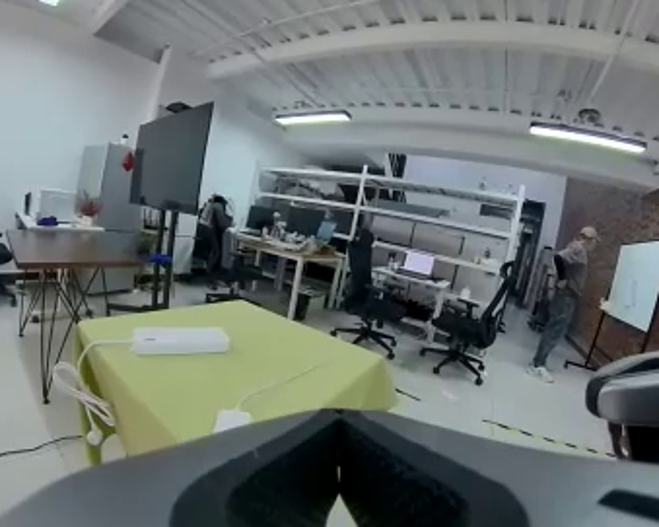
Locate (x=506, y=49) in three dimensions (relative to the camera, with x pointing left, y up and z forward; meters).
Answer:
(-1.502, 1.847, 1.974)

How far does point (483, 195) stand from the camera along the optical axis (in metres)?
3.221

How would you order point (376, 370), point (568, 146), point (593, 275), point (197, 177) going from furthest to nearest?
point (593, 275)
point (568, 146)
point (197, 177)
point (376, 370)

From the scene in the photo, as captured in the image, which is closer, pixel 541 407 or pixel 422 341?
pixel 541 407

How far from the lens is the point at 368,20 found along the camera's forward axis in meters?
2.133

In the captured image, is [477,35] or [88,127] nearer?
[477,35]

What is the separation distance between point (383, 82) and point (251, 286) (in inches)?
125.36

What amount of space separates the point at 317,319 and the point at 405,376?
1.295m

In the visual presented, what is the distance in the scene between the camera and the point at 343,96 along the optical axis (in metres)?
3.860

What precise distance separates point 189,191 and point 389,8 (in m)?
2.115

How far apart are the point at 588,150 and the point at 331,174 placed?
3473 millimetres

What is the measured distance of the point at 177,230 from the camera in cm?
356.5

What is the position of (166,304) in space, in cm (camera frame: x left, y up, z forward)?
(134.5, -33.1, 223.0)

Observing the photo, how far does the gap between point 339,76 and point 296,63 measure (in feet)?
1.795

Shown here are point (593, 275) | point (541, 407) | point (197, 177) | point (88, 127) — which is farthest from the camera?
point (593, 275)

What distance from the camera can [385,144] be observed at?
4.135 m

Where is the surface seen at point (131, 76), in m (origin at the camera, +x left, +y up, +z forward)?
(2.297, 2.182, 2.721)

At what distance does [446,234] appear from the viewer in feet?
15.849

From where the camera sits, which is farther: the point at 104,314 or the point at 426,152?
the point at 426,152

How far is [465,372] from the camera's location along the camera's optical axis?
259.0 cm

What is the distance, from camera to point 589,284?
13.246 feet

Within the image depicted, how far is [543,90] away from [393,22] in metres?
1.646

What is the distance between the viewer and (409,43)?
2.071 meters
